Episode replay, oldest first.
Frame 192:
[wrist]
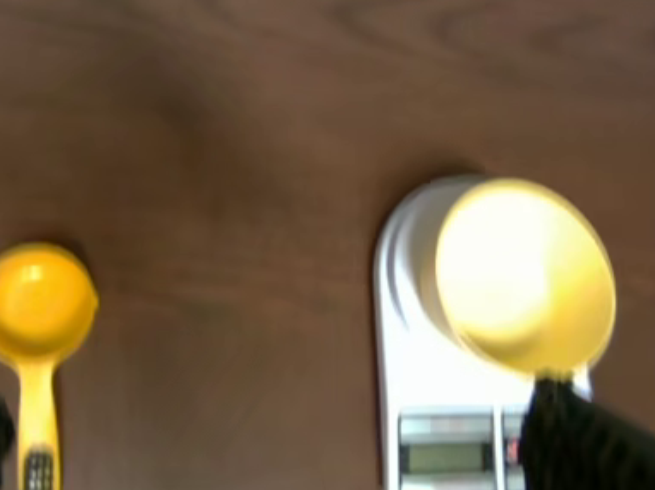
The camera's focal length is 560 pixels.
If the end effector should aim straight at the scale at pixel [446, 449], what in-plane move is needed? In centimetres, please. right: 11.1cm, down: 21.1cm
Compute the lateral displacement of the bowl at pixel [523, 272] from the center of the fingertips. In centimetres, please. right: 17.2cm
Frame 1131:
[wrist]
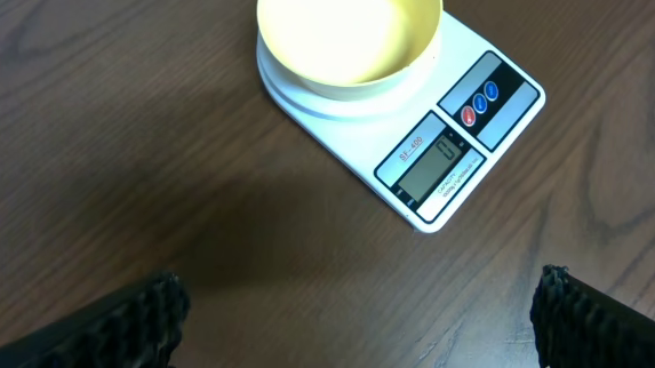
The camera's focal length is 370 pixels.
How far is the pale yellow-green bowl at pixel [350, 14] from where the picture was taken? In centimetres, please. ~28.2cm
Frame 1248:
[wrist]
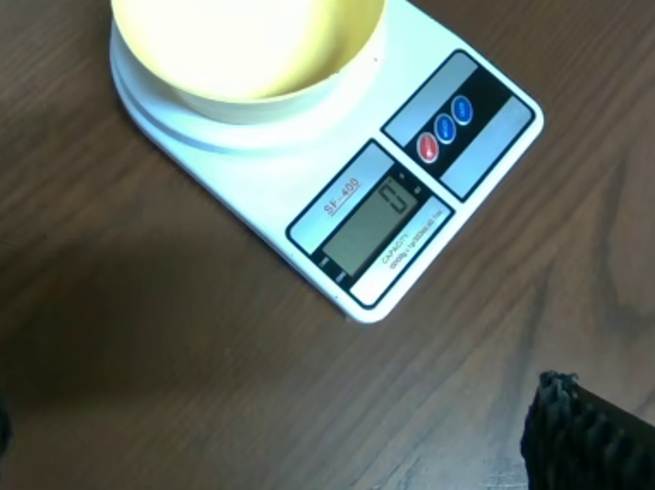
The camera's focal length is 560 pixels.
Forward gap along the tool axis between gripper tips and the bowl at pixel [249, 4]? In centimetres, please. ~22.8cm
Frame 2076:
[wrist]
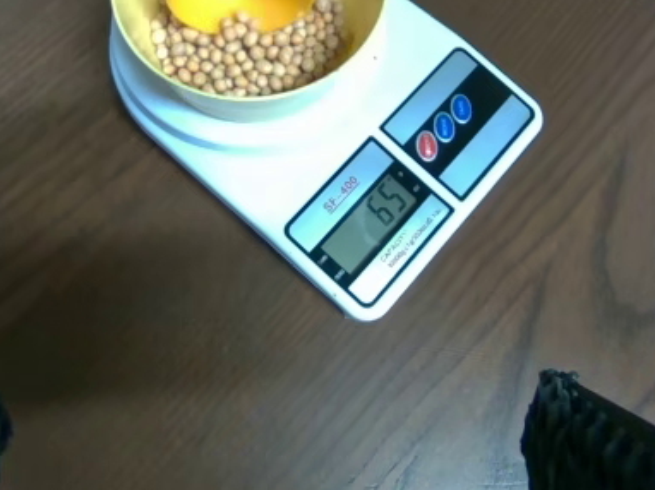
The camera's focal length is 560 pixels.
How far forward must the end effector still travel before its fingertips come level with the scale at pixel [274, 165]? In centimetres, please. ~18.5cm
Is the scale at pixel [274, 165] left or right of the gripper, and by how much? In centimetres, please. right: 0.3cm
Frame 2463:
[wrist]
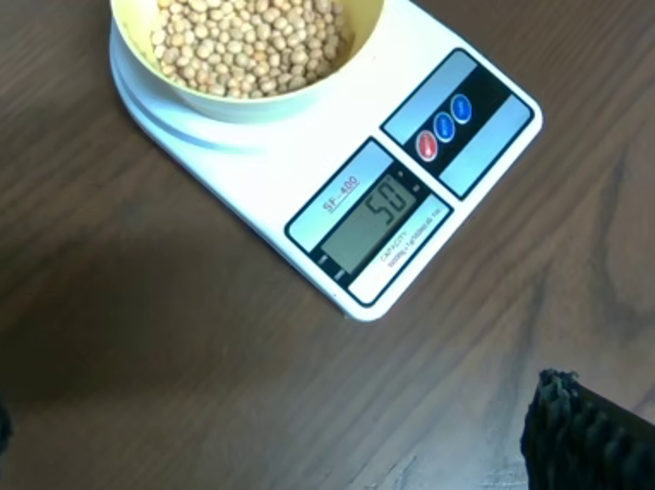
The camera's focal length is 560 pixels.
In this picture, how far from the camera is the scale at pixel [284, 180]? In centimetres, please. ~27.0cm
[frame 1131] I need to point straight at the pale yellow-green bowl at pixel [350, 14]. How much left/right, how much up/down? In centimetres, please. left: 0.9cm, up: 4.9cm
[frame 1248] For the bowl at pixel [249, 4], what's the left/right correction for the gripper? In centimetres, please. left: 1.0cm
